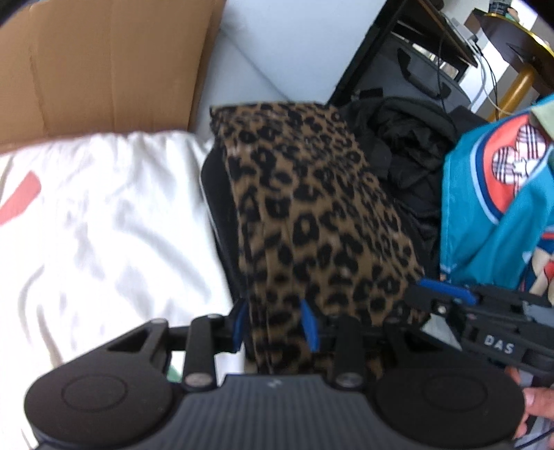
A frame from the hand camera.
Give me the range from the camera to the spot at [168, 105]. About 28.0 cm.
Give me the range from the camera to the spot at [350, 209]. About 22.0 cm.
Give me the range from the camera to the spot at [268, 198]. About 18.5 cm.
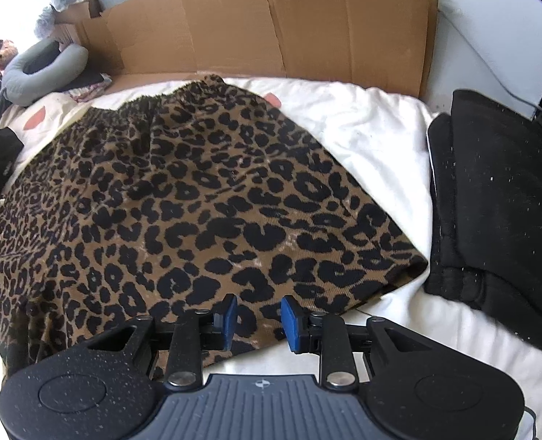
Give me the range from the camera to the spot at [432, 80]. About 30.5 cm.
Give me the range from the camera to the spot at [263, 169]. About 25.2 cm.
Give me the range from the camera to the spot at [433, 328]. About 15.6 cm.
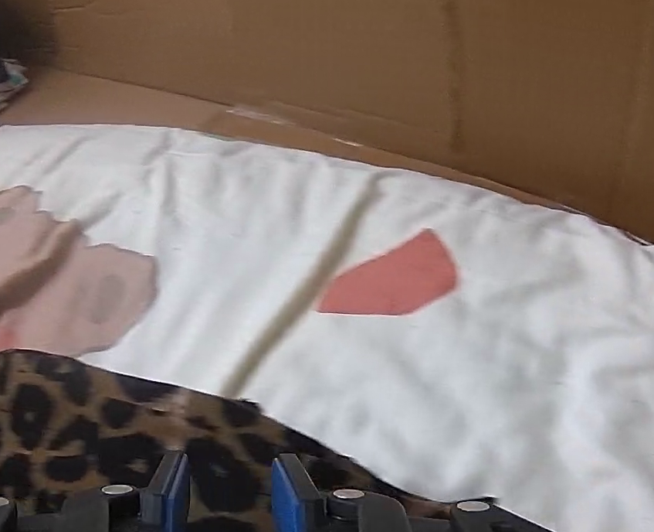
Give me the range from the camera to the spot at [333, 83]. About 41.7 cm.
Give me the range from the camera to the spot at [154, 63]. About 53.0 cm.
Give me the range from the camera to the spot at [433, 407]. About 24.2 cm.
